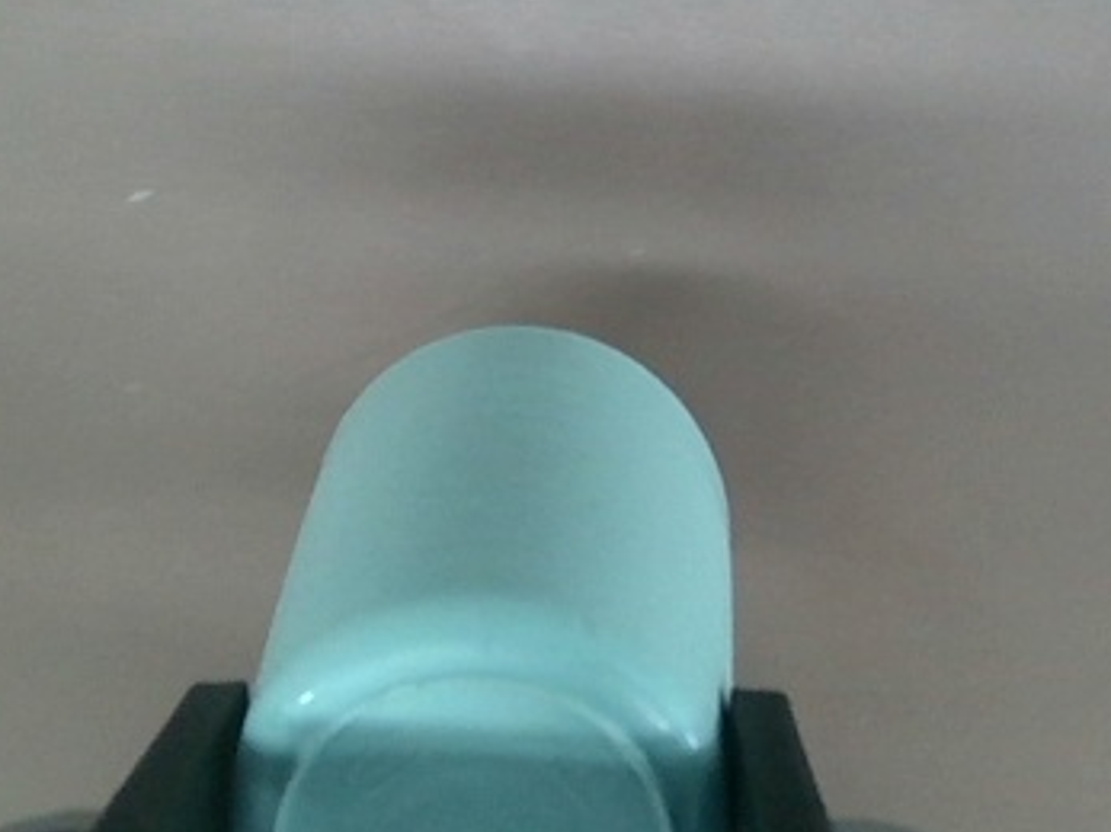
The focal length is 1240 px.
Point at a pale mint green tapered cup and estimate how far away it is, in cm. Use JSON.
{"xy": [481, 804], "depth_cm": 13.2}
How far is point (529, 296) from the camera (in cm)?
35.2
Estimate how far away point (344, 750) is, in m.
0.132
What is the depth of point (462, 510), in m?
0.152
